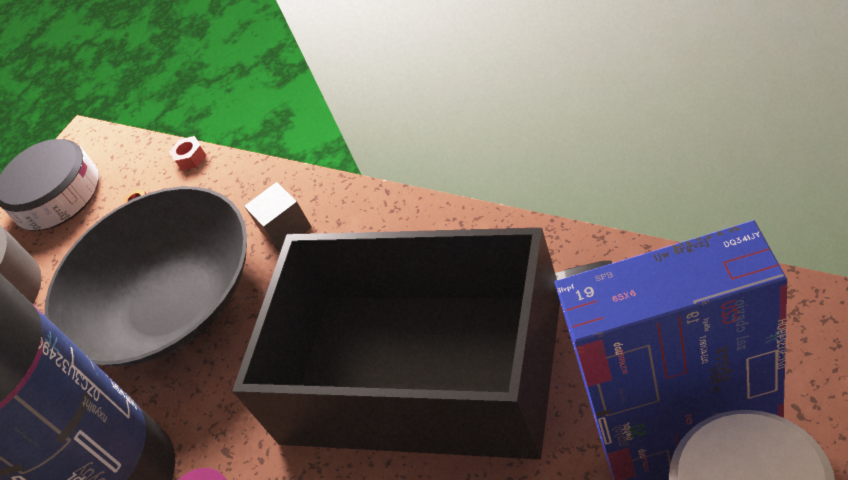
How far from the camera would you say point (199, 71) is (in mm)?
2463

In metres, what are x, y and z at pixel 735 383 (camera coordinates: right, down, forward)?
(0.146, 0.067, 0.432)

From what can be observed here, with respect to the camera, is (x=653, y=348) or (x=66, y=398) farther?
(x=66, y=398)

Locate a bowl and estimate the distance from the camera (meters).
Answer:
(149, 275), 0.734 meters

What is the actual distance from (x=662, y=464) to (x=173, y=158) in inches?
19.91

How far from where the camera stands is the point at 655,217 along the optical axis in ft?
3.708

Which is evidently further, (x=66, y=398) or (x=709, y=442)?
(x=66, y=398)

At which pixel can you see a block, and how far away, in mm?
(277, 215), 695 mm

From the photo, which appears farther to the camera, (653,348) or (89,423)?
(89,423)

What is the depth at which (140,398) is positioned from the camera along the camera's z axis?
66.3 centimetres

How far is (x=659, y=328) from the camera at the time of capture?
0.388 metres

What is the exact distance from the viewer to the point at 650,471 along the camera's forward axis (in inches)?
19.10

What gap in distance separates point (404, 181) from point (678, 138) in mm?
454

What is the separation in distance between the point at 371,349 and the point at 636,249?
0.629 ft

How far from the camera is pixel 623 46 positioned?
934 millimetres

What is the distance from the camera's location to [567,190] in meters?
1.171

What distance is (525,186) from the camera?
3.959ft

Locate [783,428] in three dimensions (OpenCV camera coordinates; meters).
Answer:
(0.153, 0.080, 0.393)

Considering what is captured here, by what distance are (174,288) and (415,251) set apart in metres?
0.223
